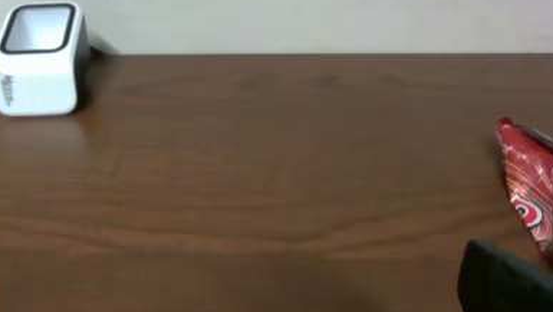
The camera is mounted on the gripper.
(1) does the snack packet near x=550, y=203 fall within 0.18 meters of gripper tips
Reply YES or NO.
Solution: NO
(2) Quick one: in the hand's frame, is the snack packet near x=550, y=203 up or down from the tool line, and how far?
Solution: down: 0.118 meters
